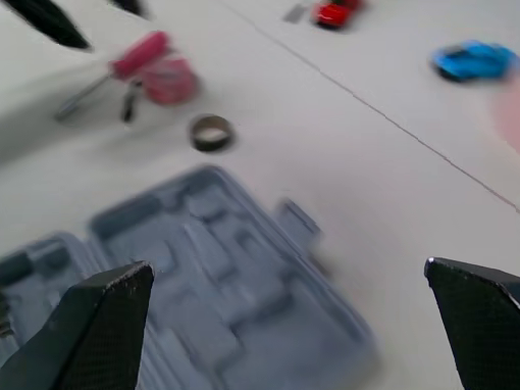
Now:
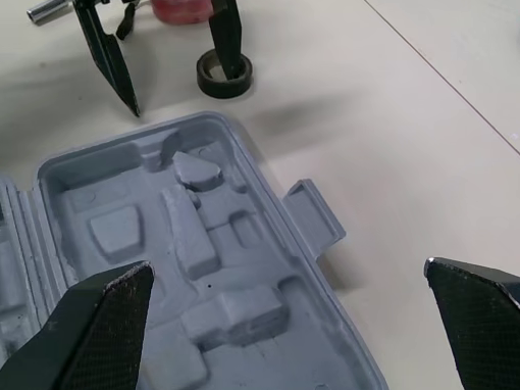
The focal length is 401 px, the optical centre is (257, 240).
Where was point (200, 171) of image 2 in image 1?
[207, 206]
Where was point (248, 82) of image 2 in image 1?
[231, 138]
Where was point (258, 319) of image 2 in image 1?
[270, 302]
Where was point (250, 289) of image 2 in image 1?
[260, 283]
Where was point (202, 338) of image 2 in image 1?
[231, 322]
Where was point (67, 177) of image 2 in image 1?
[109, 227]
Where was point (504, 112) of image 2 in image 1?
[427, 129]
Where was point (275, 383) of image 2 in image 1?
[291, 345]
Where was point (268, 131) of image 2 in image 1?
[252, 171]
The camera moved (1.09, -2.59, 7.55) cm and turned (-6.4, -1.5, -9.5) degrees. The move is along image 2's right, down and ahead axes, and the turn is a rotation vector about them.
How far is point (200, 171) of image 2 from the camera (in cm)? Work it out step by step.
Same point in image 1: (207, 206)
Lens distortion: small
With the camera's turn undone = (207, 206) rotated by (6.4, 1.5, 9.5) degrees = (227, 154)
Parallax in x = 227 - 200 = 27 px
Pixels from centre = 227 - 257 = -30 px
Depth = (focal length × move right - pixels from centre × move ahead) / parallax = (401 × 1.09 - (-30) × 7.55) / 27 = (437.09 - (-226.5)) / 27 = 663.59 / 27 = 24.6 cm
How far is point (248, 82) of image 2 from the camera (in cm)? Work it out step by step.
Same point in image 1: (231, 138)
Lens distortion: small
With the camera's turn undone = (231, 138) rotated by (6.4, 1.5, 9.5) degrees = (262, 87)
Parallax in x = 262 - 248 = 14 px
Pixels from centre = 262 - 257 = 5 px
Depth = (focal length × move right - pixels from centre × move ahead) / parallax = (401 × 1.09 - 5 × 7.55) / 14 = (437.09 - 37.75) / 14 = 399.34 / 14 = 28.5 cm
